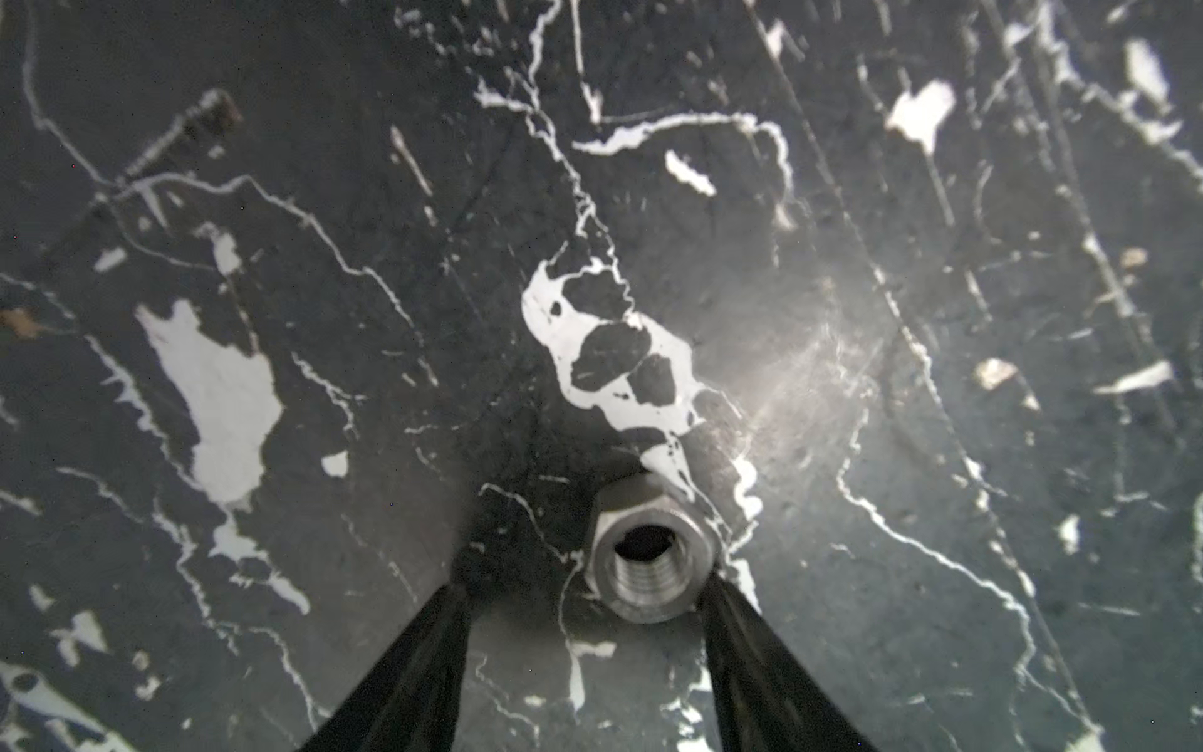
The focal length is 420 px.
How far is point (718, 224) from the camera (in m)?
0.079
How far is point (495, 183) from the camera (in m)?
0.077
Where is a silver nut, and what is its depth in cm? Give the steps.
Position in the image: (653, 539)
Edges: (588, 538), (714, 560)
Span in the image = √((714 − 588)² + (560 − 538)²) = 128 px
True span ≈ 2.6 cm
Depth = focal length × true span ÷ span in the image = 420 × 2.6 ÷ 128 = 8.5 cm
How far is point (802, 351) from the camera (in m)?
0.084
